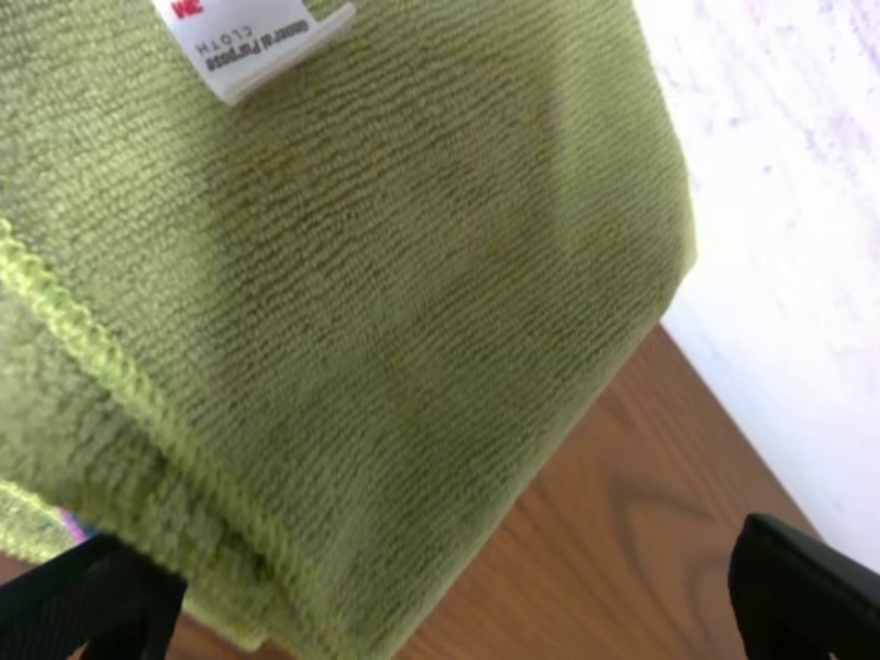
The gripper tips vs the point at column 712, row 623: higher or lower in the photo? Higher
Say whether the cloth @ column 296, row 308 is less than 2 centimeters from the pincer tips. Nope
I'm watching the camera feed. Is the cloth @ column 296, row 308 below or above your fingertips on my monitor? Above
